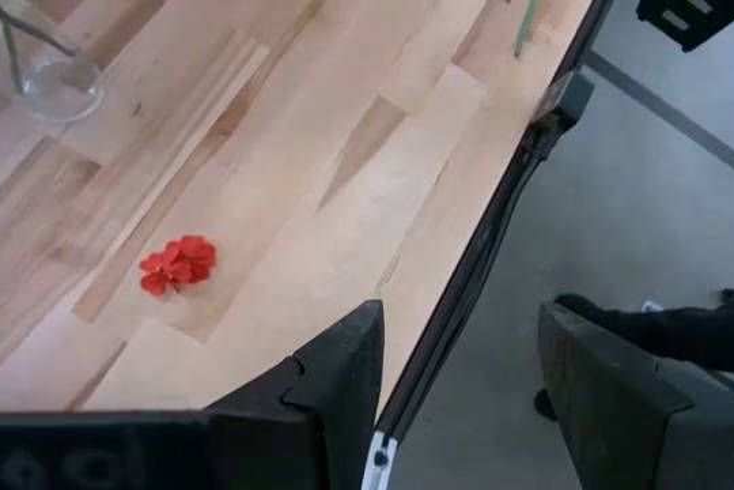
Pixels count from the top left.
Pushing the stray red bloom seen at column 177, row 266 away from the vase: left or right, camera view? Right.
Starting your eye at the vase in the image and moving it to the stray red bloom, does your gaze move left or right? Right.
